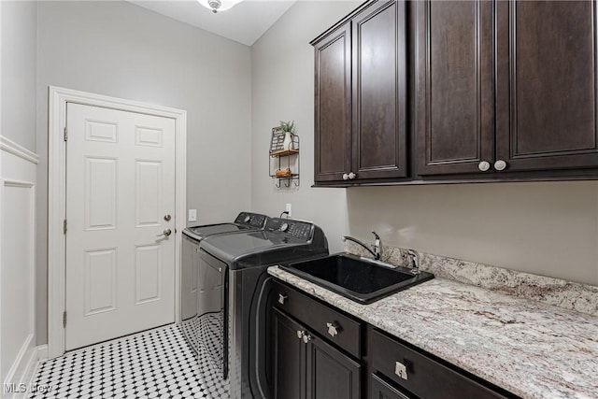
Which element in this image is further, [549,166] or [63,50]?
[63,50]

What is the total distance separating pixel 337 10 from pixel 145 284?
286cm

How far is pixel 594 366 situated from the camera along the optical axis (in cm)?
69

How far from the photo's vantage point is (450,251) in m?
1.39

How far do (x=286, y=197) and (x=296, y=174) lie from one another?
0.26m

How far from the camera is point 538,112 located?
855mm

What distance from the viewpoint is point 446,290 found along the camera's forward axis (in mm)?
1230

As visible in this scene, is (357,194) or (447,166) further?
(357,194)

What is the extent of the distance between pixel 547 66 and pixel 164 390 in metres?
2.56

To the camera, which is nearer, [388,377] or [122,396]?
[388,377]

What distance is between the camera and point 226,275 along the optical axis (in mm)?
1588

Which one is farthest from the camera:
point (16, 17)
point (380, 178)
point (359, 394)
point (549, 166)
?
point (16, 17)

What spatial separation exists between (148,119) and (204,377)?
225 centimetres

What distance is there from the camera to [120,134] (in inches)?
95.8

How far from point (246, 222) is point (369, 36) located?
1971mm

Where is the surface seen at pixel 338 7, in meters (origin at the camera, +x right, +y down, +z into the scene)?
(0.29, -1.42, 2.00)

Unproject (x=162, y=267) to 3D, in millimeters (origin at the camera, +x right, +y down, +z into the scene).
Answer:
(-1338, 667, 2654)

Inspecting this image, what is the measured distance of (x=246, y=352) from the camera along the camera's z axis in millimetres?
1548

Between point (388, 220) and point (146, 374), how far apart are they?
2.03m

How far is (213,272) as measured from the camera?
69.0 inches

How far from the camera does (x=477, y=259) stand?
4.23ft

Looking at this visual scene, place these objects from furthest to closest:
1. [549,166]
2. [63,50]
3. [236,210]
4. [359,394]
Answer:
[236,210] → [63,50] → [359,394] → [549,166]

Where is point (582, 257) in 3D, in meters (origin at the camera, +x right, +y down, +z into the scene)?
(1.04, 0.21, 1.00)
